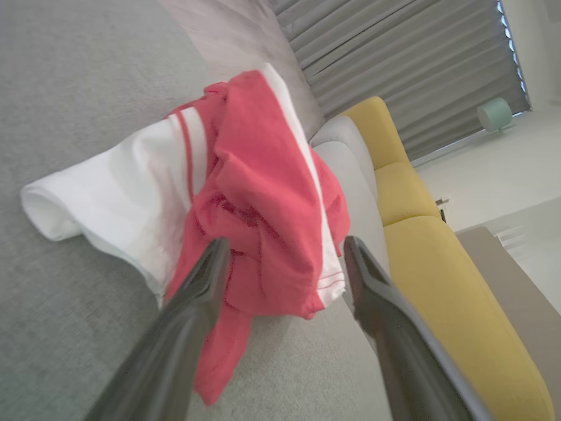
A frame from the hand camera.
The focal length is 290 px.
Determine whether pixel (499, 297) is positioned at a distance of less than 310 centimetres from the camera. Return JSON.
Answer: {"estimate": true}
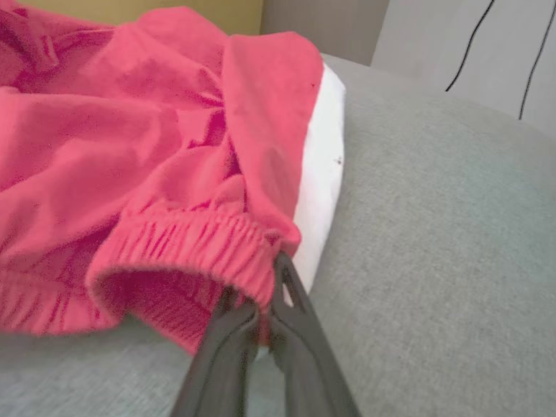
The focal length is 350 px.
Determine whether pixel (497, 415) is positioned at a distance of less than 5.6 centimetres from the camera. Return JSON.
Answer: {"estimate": false}
